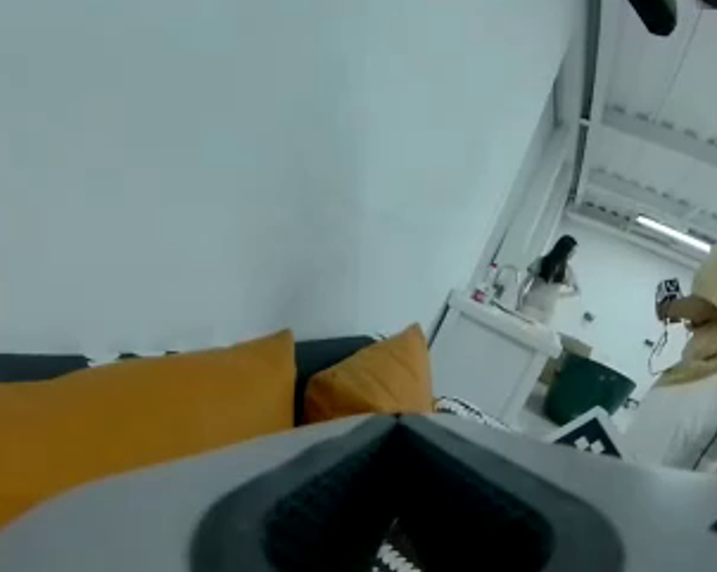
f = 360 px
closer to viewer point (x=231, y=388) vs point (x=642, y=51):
point (x=231, y=388)
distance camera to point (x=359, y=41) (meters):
0.48
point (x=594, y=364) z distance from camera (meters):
2.41
